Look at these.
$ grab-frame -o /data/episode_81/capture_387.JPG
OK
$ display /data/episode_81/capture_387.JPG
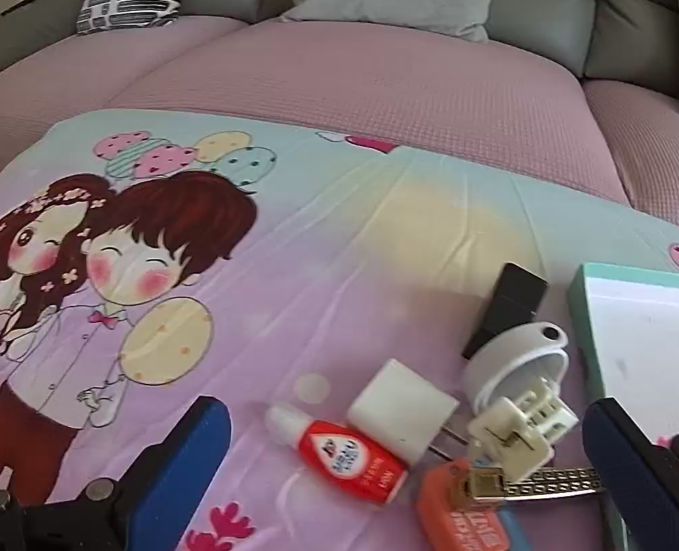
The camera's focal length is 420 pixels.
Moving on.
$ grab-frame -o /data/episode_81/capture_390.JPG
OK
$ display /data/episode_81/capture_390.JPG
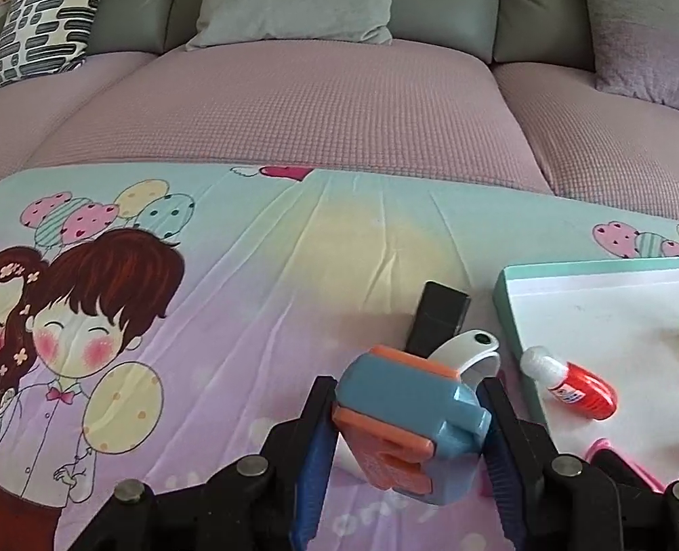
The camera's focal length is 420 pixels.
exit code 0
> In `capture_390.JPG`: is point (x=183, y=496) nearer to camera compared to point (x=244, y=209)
yes
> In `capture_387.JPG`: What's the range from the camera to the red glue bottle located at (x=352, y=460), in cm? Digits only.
18.1
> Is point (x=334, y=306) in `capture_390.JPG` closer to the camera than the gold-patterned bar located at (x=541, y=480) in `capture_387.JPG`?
no
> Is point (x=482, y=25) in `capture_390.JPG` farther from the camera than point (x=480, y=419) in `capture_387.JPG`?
yes
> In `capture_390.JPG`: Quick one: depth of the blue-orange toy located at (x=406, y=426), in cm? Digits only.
9.5
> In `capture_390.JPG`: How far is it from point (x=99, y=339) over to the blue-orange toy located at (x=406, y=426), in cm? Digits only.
25.8
